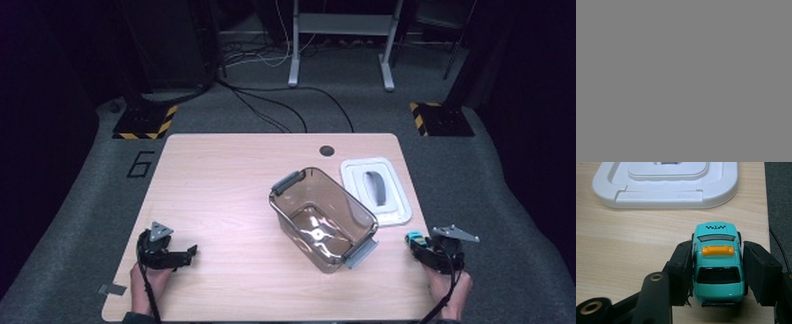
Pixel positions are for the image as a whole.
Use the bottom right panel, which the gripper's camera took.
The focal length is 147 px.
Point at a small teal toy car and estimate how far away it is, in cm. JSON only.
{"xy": [718, 263], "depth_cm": 8.7}
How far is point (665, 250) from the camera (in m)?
0.13
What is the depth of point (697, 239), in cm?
9.6
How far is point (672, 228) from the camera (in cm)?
14.4
